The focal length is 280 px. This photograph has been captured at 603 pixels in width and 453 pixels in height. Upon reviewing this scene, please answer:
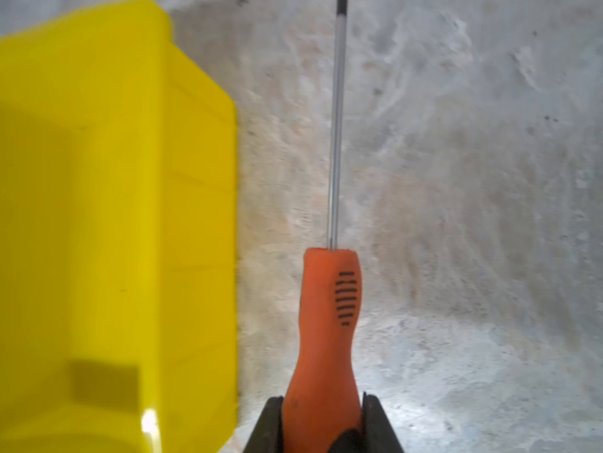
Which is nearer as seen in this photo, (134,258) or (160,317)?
(160,317)

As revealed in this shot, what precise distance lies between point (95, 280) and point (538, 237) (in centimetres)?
31.0

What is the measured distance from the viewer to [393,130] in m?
0.166

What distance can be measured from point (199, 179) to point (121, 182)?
108 millimetres

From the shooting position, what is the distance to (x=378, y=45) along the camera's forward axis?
0.567ft

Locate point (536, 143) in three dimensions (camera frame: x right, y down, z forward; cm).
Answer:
(12.2, -4.0, 13.8)

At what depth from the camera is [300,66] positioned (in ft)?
0.631

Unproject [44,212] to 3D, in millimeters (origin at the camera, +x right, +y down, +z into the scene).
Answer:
(-201, -10, 246)

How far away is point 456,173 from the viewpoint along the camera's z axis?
15.2 cm

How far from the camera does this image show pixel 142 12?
0.486ft

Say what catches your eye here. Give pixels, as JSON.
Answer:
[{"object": "screwdriver", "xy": [325, 350]}]

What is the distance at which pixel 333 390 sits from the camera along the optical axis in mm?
69

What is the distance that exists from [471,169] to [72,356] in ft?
1.076

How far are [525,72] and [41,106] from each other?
31.3cm

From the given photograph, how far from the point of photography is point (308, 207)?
18.5 cm

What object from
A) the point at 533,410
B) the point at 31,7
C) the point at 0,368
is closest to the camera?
the point at 533,410

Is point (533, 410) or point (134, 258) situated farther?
point (134, 258)

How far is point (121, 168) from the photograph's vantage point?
0.242m
